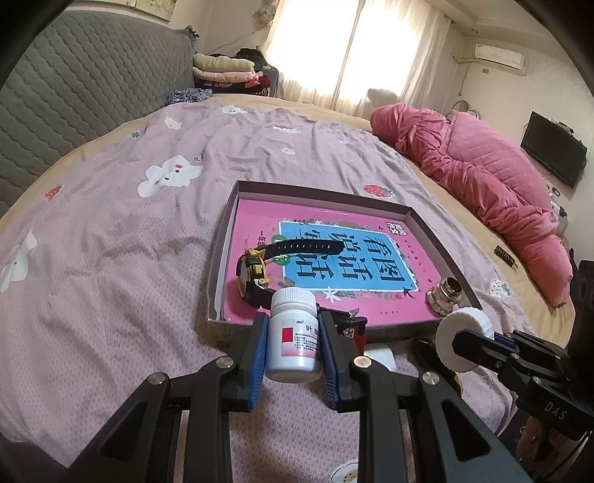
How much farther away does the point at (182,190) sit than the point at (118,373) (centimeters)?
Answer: 18.6
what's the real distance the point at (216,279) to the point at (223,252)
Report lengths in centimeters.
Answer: 4.3
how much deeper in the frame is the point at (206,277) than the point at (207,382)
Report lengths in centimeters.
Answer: 14.7
